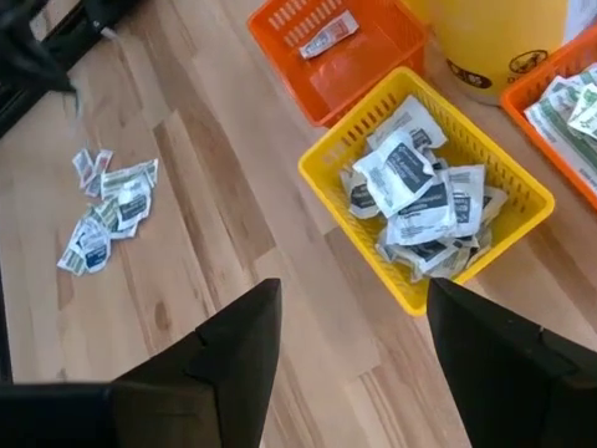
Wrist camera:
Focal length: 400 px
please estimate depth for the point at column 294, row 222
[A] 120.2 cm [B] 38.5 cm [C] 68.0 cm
B
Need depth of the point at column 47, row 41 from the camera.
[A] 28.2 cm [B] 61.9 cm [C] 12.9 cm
B
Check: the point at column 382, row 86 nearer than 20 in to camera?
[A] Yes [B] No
A
